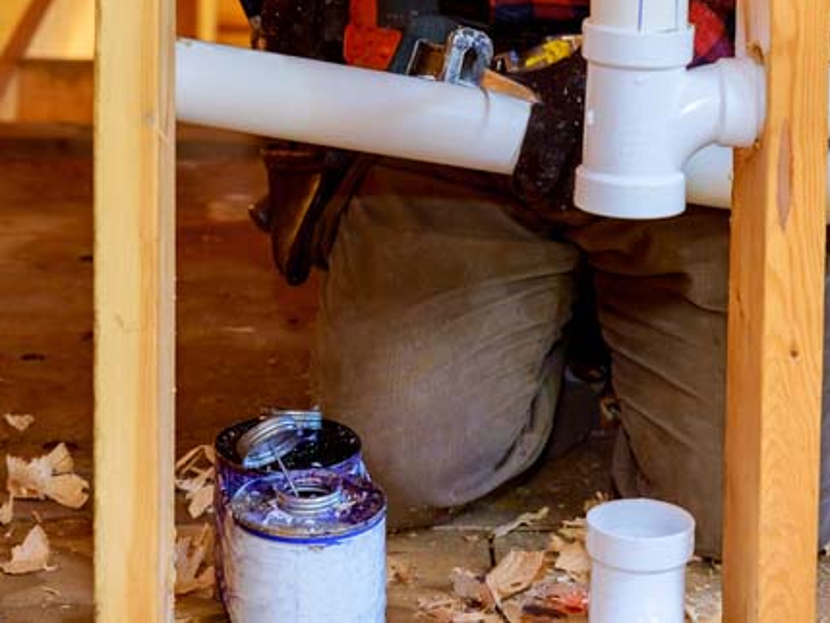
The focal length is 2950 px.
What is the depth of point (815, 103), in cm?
174.8
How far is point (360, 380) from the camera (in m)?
2.223
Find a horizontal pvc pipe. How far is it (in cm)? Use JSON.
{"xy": [347, 109], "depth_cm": 189.8}
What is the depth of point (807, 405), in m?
1.755
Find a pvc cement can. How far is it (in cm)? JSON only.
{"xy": [281, 467], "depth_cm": 192.2}
